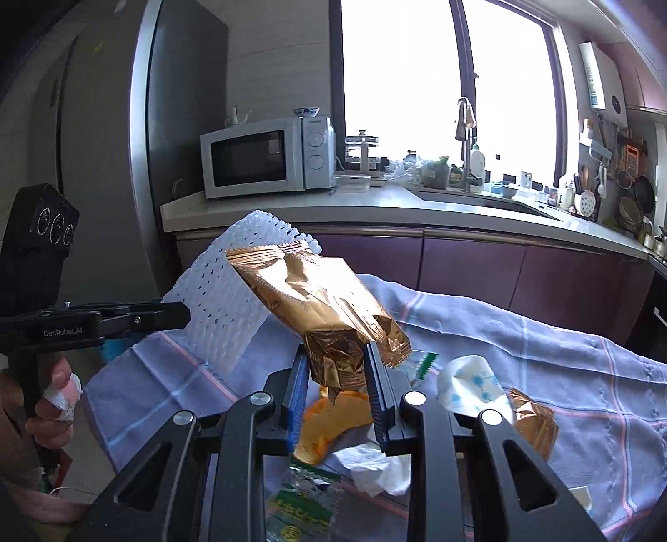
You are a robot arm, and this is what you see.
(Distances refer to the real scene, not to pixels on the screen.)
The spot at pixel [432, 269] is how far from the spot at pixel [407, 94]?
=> 97.6 centimetres
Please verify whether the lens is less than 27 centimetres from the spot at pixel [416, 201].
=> no
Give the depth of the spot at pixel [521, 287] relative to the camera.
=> 65.8 centimetres
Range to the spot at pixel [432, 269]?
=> 65.7 centimetres
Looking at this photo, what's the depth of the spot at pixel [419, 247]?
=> 63.4 centimetres
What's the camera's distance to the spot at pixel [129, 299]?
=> 67.6 centimetres
